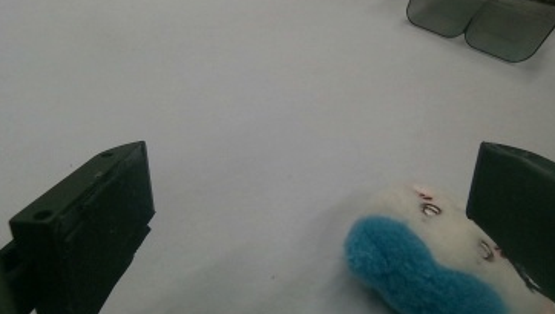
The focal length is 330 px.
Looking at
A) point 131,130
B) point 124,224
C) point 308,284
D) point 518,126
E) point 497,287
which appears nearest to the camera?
point 124,224

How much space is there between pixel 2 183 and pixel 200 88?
11.1 centimetres

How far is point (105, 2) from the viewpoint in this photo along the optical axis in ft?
0.901

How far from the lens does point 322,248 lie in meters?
0.140

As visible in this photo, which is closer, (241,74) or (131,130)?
(131,130)

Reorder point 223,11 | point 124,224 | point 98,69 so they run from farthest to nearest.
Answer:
point 223,11 → point 98,69 → point 124,224

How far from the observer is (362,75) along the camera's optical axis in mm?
250

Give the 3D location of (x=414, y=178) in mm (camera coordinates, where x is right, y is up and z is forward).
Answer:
(73, -11, 179)

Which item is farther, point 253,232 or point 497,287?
point 253,232

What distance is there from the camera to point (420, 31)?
1.107 ft

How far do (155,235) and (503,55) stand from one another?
0.347 metres

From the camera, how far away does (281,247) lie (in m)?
0.137

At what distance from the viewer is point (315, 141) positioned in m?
0.188

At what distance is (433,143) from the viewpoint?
20.3 centimetres

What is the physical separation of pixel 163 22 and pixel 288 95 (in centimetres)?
13.1

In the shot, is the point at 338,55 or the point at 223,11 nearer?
the point at 338,55

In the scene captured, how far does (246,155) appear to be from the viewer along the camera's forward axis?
0.172 meters

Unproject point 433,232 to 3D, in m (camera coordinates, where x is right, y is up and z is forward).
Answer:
(0.053, -0.026, 0.114)

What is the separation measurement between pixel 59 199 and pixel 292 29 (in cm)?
26.6

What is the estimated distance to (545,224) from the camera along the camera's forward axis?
0.073 m

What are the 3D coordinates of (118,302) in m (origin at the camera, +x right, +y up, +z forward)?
(-0.054, -0.049, 0.112)

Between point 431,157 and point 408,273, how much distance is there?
0.106m

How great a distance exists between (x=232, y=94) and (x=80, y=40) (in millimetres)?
117
